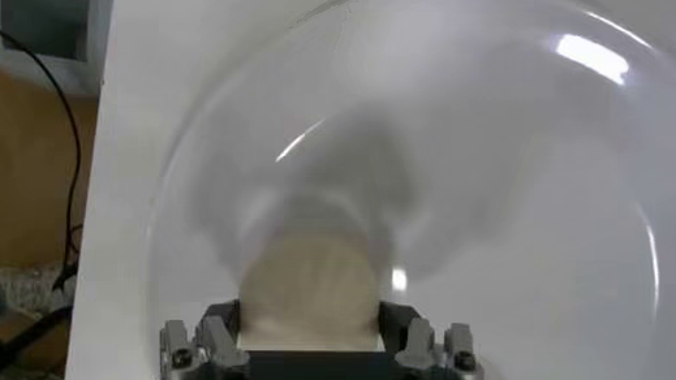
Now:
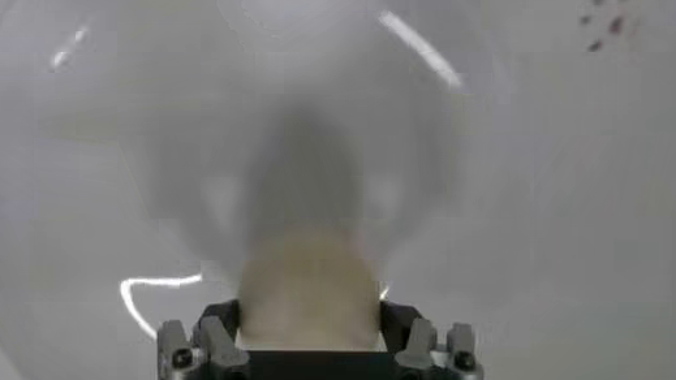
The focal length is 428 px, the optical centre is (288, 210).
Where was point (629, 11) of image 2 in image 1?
out of view
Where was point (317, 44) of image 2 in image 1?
[546, 146]
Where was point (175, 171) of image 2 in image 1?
[359, 244]
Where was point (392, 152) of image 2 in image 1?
[597, 278]
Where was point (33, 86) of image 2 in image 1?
[245, 134]
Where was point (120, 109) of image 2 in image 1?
[321, 171]
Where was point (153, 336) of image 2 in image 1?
out of view
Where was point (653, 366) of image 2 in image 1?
out of view
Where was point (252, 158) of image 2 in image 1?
[441, 249]
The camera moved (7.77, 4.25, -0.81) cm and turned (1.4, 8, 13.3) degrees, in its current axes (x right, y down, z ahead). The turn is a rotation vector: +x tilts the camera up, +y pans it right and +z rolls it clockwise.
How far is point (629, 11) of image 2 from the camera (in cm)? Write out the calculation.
In image 1: out of view, so can't triangulate
Depth by eye ≈ 27.1 cm
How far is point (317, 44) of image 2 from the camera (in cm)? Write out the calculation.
In image 1: (546, 146)
Lens distortion: small
Without the rotation = (546, 146) rotated by (-1.4, -8, -13.3) degrees = (452, 114)
Parallax in x = 452 - 317 = 135 px
Pixels from centre = 452 - 288 = 164 px
Depth = (focal length · move right - pixels from centre · move ahead) / parallax = (428 · 7.77 - 164 · (-0.81)) / 135 = (3325.56 - (-132.84)) / 135 = 3458.4 / 135 = 25.6 cm
